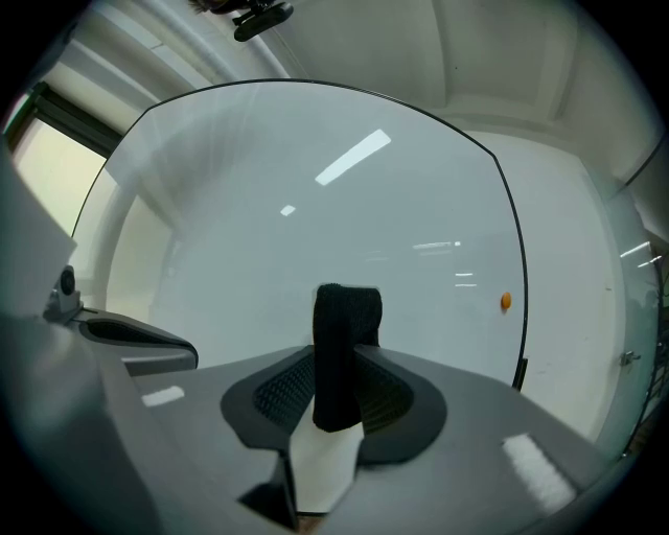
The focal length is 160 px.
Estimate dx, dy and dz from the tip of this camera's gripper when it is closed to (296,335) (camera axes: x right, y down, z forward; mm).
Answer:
(-34, 22, 49)

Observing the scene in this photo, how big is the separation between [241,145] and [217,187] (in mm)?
85

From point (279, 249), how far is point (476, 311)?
11.91 inches

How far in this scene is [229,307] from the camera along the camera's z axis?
0.15m

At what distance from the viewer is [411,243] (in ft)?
0.65

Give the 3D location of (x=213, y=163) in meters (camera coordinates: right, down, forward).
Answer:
(-0.184, -0.153, 0.179)

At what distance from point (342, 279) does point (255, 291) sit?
3.78 inches

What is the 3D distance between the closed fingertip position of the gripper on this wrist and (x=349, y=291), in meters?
0.04

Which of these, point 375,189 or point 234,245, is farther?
point 375,189

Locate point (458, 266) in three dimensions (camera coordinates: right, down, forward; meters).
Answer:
(0.187, 0.003, 0.206)

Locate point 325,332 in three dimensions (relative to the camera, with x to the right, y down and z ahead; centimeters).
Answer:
(-0.7, 4.7, 10.3)

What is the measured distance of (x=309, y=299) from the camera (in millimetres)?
166

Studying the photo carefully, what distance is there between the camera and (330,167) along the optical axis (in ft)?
0.67

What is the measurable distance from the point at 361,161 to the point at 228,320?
27.7cm

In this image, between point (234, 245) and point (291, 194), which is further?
point (291, 194)

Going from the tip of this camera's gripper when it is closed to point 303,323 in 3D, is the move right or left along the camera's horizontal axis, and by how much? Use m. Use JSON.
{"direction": "left", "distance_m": 0.027}

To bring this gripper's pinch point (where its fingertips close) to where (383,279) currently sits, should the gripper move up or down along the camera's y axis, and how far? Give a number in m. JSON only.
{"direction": "up", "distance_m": 0.035}

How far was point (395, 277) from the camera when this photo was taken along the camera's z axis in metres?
0.19

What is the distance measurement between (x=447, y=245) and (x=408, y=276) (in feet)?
0.31

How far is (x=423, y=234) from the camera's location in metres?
0.21

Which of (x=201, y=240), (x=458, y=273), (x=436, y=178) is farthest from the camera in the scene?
(x=436, y=178)

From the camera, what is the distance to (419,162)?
23.9 centimetres

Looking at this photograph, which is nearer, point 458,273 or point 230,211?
point 230,211

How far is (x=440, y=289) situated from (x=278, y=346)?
21.5 centimetres

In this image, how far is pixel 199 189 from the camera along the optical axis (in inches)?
6.62

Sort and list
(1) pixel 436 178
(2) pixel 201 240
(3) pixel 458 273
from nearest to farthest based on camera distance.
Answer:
(2) pixel 201 240 → (3) pixel 458 273 → (1) pixel 436 178

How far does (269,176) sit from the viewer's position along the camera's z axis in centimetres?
18.7
